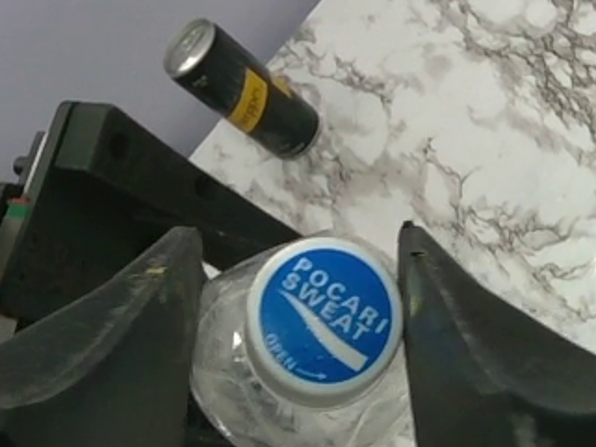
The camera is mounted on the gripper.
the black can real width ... 5.0 cm.
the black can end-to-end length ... 15.1 cm.
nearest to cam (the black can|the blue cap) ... The blue cap.
